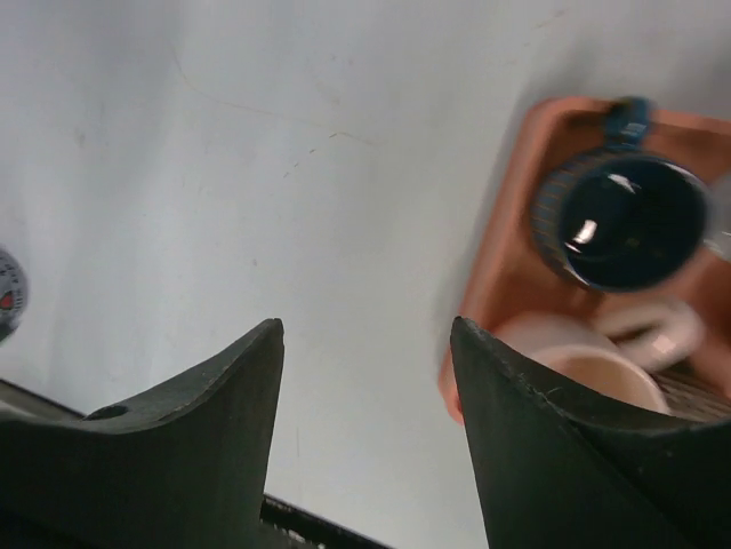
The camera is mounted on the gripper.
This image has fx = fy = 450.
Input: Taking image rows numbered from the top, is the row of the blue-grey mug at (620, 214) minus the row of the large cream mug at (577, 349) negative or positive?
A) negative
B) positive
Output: A) negative
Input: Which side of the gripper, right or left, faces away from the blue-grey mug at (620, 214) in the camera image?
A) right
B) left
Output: B) left
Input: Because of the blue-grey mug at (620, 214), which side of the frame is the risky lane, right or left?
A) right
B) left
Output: A) right
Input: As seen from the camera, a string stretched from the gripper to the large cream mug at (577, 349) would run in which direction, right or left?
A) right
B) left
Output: A) right
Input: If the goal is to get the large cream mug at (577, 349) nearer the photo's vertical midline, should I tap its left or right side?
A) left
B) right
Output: B) right
